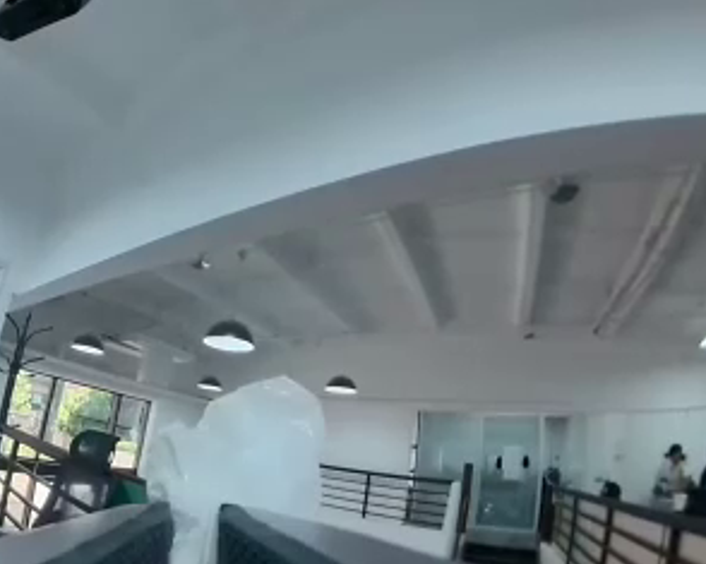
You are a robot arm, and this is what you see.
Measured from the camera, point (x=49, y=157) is two hundred seventy-two centimetres away.
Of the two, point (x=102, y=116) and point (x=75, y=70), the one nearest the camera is point (x=75, y=70).
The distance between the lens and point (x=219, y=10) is two hundred eleven centimetres.
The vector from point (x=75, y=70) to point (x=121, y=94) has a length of forty-three centimetres.
